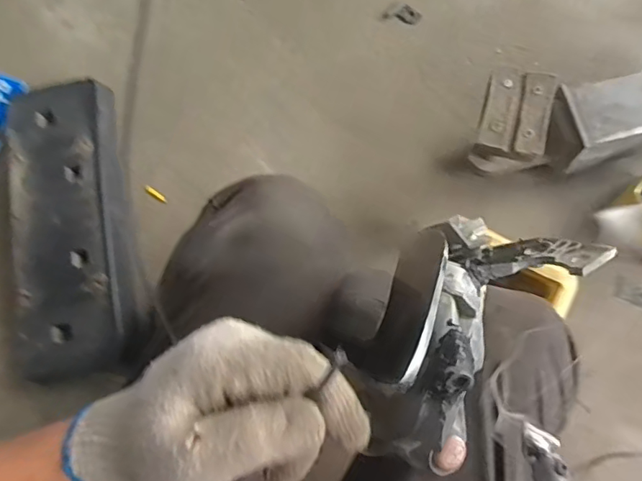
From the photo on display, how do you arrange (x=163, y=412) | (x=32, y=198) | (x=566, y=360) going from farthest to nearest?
(x=32, y=198)
(x=566, y=360)
(x=163, y=412)

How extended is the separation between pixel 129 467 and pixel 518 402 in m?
0.266

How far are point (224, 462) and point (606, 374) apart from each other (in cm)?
72.9

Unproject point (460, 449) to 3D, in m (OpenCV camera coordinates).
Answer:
(0.067, 0.100, 0.243)

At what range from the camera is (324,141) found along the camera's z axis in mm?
911

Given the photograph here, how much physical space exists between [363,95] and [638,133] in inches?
16.60

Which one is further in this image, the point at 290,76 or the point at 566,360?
the point at 290,76

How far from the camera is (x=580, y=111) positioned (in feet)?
2.448

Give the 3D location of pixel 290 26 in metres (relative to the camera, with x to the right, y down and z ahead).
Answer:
(-0.048, -0.336, 0.823)

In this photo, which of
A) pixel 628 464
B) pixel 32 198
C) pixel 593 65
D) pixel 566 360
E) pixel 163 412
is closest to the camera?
pixel 163 412

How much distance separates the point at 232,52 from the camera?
81.0 cm

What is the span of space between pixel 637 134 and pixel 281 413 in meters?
0.749

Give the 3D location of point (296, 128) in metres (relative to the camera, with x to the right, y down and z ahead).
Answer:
(-0.041, -0.191, 0.890)

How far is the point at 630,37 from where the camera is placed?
92.5cm

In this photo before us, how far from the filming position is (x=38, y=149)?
836 mm

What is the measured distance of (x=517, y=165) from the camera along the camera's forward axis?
31.84 inches

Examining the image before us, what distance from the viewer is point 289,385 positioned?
21.7 cm

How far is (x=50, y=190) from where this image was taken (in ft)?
2.643

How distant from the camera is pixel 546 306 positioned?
402mm

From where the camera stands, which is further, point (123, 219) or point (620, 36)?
point (620, 36)

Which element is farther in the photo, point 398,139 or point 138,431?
point 398,139

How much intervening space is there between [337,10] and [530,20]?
1.164 ft

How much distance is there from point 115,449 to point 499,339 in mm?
262
